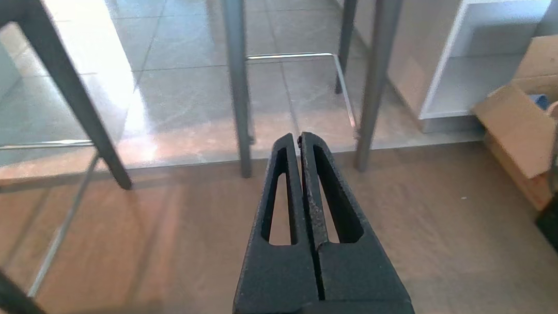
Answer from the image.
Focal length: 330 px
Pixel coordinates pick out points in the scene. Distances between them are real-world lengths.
Tell me how far it is between pixel (256, 192) and pixel (275, 12).
1.37 metres.
Along the viewing direction, how far away is pixel (78, 11)?
1.98 metres.
How far from pixel (500, 236) is pixel (78, 11)?
2.37 metres.
Quick one: depth of pixel (256, 192)?
0.99 metres.
distance from camera to pixel (347, 162)?
1.07 metres.
Along the viewing direction, how far away is pixel (500, 236)?
0.87 metres.
From where this photo was taken, how far away is pixel (355, 78)?
1.44 metres.
